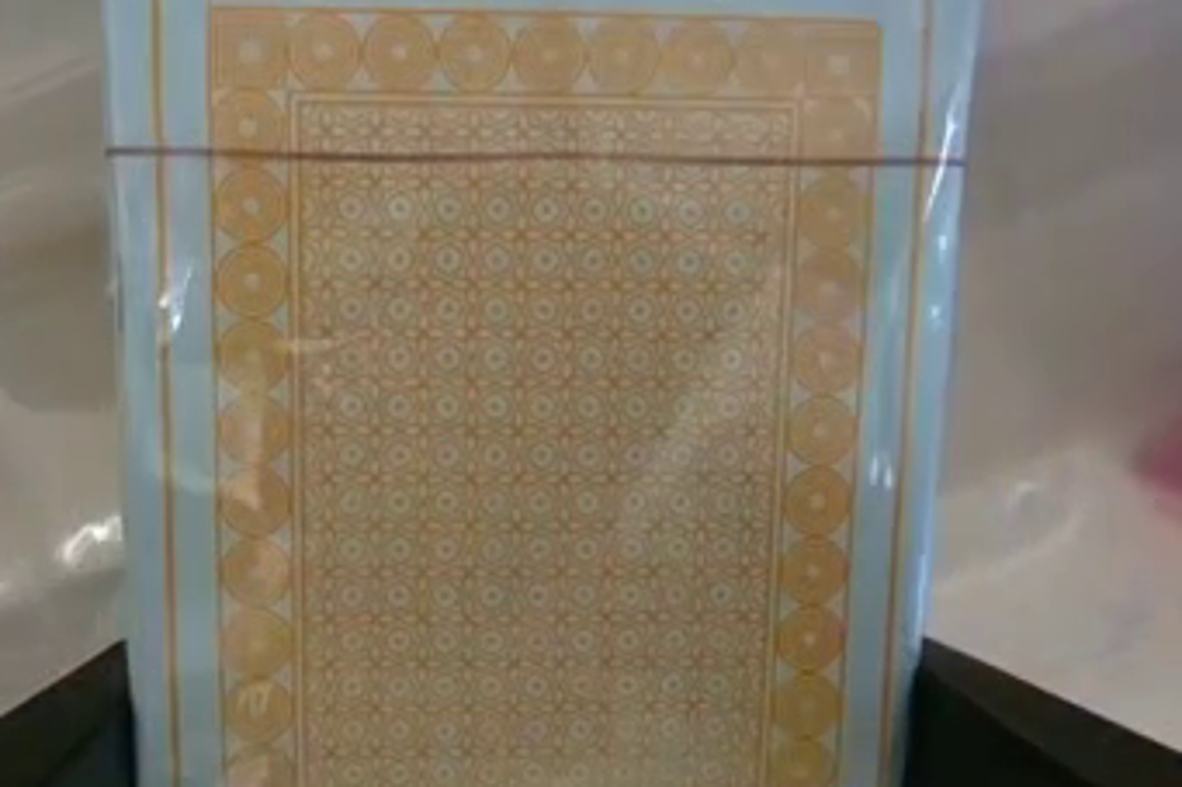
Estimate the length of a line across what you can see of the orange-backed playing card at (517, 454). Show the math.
Real size ≈ 6.4 cm
Edge pixels: (129, 454), (937, 454)
Apparent size = 937 - 129 = 808 px
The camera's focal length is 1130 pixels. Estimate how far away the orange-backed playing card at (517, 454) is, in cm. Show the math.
Distance from the camera = focal length · real size / apparent size = 1130 · 6.4 / 808 = 9.0 cm
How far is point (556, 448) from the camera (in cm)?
8.9
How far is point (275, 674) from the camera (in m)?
0.089
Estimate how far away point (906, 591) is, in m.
0.092
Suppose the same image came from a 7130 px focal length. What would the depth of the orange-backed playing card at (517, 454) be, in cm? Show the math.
Distance from the camera = focal length · real size / apparent size = 7130 · 6.4 / 808 = 56.5 cm
